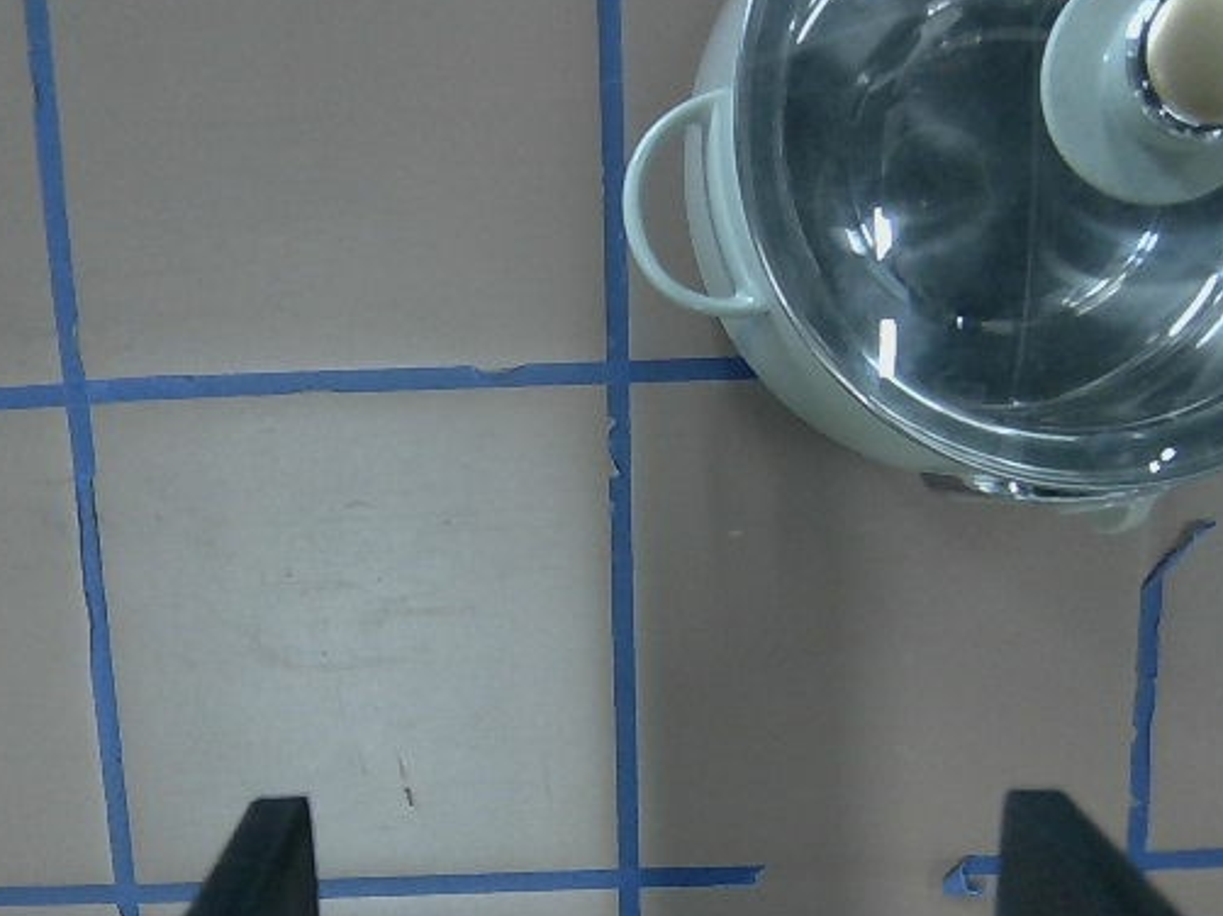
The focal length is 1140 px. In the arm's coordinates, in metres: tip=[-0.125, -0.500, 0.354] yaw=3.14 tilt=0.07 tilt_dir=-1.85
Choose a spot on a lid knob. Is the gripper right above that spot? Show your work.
Lid knob: pixel (1221, 32)
Going straight down, the gripper lands at: (603, 522)
Offset right in the image ≈ 0.157 m
Offset up in the image ≈ 0.146 m
Image right, in the arm's axes = (cos(yaw), sin(yaw)) = (cos(3.14), sin(3.14)) = (-1.000, 0.002)
Image up, in the arm's axes = (-sin(yaw), cos(yaw)) = (-0.002, -1.000)
Move = offset right × image right + offset up × image up = 0.157 × (-1.000, 0.002) + 0.146 × (-0.002, -1.000) = (-0.157, -0.146) m
New position = tip + move = (-0.125, -0.500) + (-0.157, -0.146) = (-0.282, -0.646) m
Length of the move = √((-0.157)² + (-0.146)²) = 0.214 m
Lined up (within 0.02 m)? 0.214 ≥ 0.02, so no
